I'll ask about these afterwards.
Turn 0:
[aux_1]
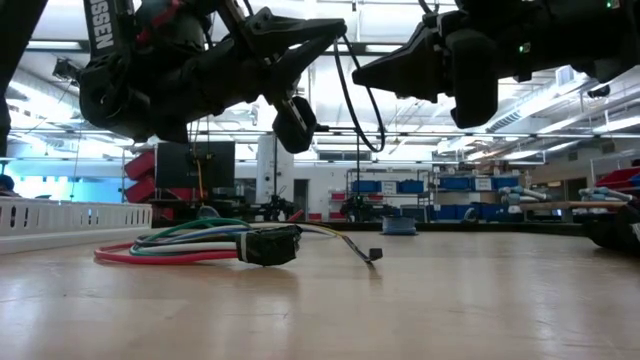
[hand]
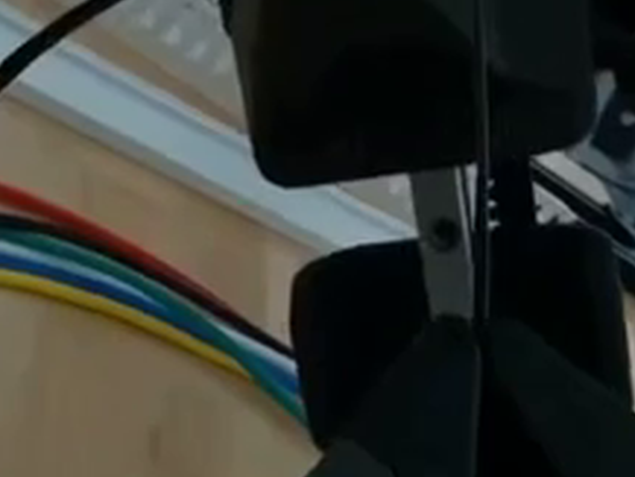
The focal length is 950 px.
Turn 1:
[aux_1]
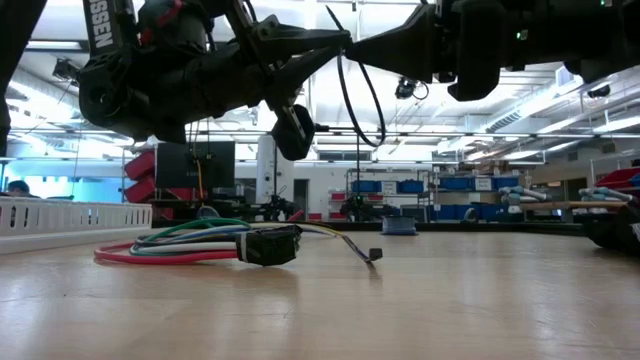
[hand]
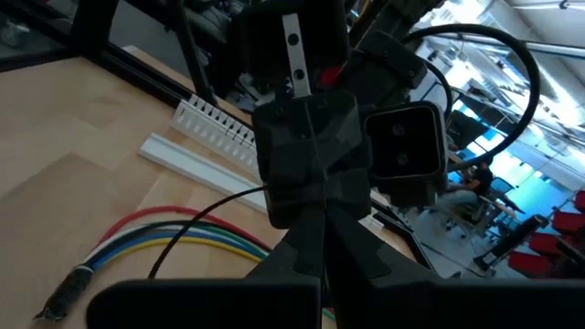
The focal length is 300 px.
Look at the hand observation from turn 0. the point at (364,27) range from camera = 4.7 inches
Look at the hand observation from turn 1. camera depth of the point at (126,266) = 9.7 inches
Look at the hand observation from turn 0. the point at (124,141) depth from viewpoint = 16.0 inches
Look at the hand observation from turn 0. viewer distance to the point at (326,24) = 4.8 inches
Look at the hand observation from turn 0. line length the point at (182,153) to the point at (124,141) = 1.1 inches
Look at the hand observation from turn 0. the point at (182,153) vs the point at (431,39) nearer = the point at (431,39)
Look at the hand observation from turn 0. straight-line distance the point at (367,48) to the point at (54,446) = 7.7 inches
